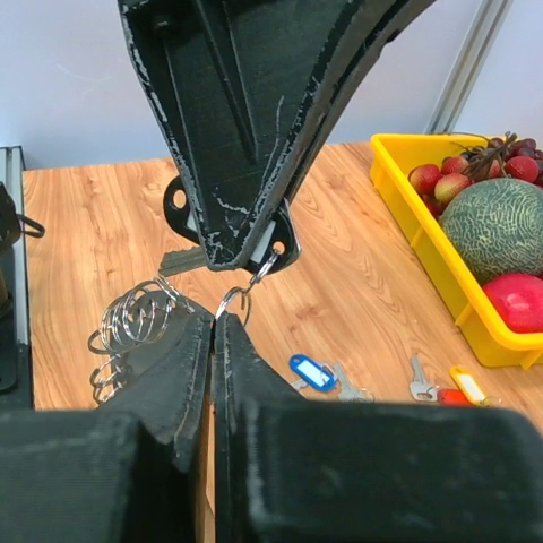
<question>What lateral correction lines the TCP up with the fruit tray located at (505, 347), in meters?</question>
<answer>Compared with the fingertips, the fruit tray located at (505, 347) sits off to the side by 0.282 m to the right.</answer>
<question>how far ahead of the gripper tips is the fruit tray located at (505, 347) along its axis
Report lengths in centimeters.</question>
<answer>The remaining forward travel before the fingers are even with the fruit tray located at (505, 347) is 15.3 cm.</answer>
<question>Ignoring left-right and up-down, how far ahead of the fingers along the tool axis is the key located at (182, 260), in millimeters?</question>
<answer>The remaining forward travel before the fingers are even with the key located at (182, 260) is 26 mm.</answer>
